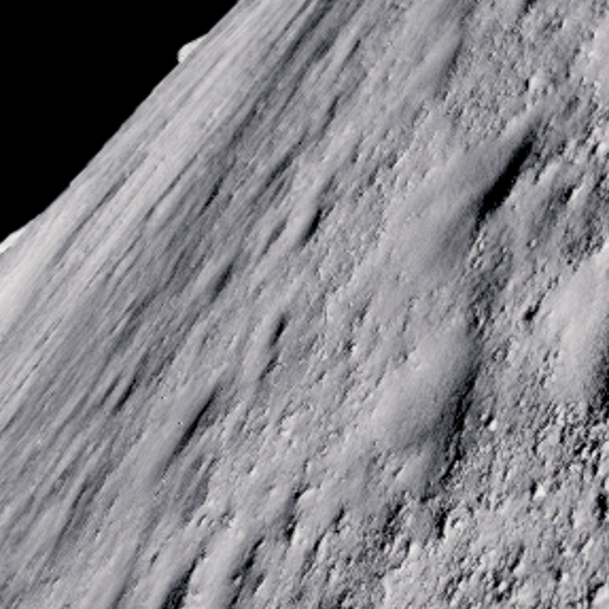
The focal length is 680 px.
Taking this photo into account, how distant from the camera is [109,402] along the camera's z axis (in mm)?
10601

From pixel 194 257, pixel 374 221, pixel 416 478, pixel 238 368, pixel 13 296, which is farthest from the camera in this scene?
pixel 13 296

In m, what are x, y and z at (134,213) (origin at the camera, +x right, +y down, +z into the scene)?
(-4.62, -2.70, 20.91)

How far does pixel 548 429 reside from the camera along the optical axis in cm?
301

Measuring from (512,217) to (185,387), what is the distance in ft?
15.9

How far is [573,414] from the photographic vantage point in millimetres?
2917

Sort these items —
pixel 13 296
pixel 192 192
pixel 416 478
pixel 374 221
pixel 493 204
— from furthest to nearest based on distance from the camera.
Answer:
pixel 13 296 > pixel 192 192 > pixel 374 221 > pixel 493 204 > pixel 416 478

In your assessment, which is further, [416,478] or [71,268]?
[71,268]

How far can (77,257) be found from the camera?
26.7 metres

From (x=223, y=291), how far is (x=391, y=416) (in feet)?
16.0

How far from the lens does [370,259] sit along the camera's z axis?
223 inches

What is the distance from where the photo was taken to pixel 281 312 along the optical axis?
6.74 meters

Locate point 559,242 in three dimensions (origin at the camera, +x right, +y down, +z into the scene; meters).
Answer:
(1.43, -0.35, 3.59)

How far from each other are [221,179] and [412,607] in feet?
34.7

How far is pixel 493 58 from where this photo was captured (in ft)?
18.5

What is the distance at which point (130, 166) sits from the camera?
31.0m

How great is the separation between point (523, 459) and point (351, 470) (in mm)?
1455

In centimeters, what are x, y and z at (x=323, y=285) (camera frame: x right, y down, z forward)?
(21, -19, 622)

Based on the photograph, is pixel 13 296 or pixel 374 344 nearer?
pixel 374 344

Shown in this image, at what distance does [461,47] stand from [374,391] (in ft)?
12.4

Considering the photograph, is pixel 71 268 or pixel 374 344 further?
pixel 71 268

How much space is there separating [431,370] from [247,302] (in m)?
3.98

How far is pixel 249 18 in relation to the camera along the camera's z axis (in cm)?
3527
